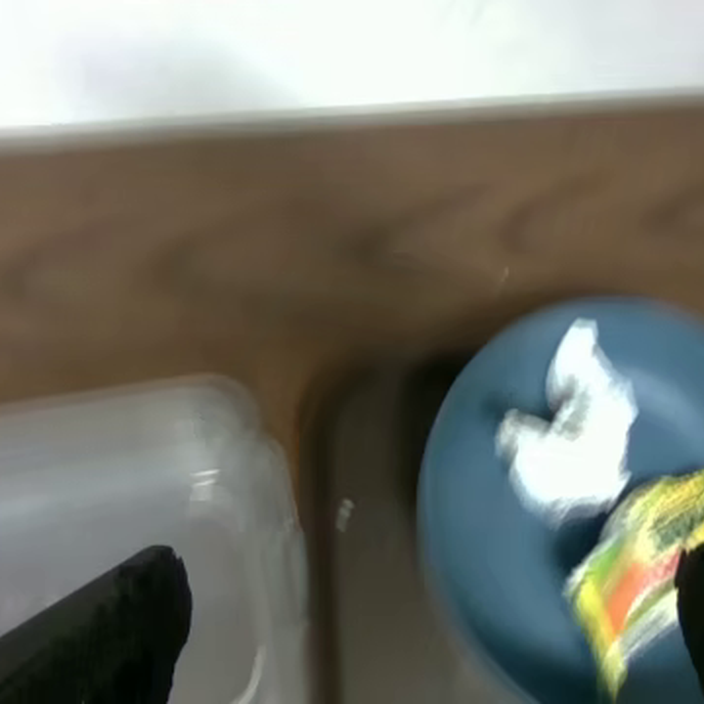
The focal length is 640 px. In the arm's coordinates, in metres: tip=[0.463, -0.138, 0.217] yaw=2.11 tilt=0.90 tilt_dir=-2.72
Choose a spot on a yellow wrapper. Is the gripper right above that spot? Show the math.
Yellow wrapper: pixel (691, 509)
Going straight down, the gripper lands at: (352, 625)
Error right in the image ≈ 0.168 m
Error up in the image ≈ 0.057 m
Image right, in the arm's axes = (cos(yaw), sin(yaw)) = (cos(2.11), sin(2.11)) = (-0.513, 0.858)
Image up, in the arm's axes = (-sin(yaw), cos(yaw)) = (-0.858, -0.513)
Move = error right × image right + error up × image up = 0.168 × (-0.513, 0.858) + 0.057 × (-0.858, -0.513) = (-0.135, 0.115) m
New position = tip + move = (0.463, -0.138) + (-0.135, 0.115) = (0.328, -0.023) m
Length of the move = √((-0.135)² + 0.115²) = 0.177 m
Lined up (within 0.02 m)? 0.177 ≥ 0.02, so no
